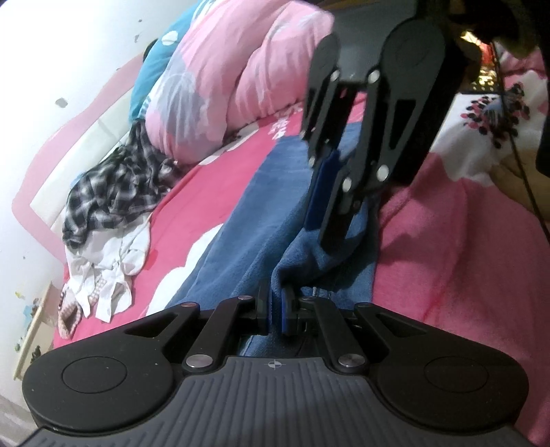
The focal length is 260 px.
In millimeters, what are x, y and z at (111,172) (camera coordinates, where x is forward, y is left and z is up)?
(575, 440, 145)

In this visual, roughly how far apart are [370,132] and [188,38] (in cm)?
56.7

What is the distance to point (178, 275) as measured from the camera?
34.2cm

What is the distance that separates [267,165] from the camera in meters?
0.318

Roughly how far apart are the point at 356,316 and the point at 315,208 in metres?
0.096

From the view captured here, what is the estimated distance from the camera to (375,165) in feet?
0.398

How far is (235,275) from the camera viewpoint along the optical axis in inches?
9.02

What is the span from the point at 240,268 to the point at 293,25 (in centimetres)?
39.9

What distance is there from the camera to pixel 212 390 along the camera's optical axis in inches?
1.82

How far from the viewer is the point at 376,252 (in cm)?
19.0

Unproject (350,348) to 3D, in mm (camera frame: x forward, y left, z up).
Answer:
(65, -20, -34)

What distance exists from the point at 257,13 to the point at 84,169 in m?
1.244

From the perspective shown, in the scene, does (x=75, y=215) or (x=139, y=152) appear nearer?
(x=75, y=215)

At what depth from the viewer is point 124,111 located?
116.8 cm

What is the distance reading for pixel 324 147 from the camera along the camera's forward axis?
16.7 centimetres

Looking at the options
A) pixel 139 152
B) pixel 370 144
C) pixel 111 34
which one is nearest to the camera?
pixel 370 144

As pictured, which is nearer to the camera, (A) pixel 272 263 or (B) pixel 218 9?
(A) pixel 272 263

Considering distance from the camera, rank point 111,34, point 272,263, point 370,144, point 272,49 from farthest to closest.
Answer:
point 111,34 > point 272,49 > point 272,263 > point 370,144

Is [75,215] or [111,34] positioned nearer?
[75,215]

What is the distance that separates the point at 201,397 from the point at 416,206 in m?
0.212

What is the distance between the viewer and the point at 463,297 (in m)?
0.134

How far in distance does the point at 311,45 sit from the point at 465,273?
0.387m

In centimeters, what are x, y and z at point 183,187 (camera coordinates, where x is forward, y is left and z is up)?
(58.2, 22.1, 9.3)
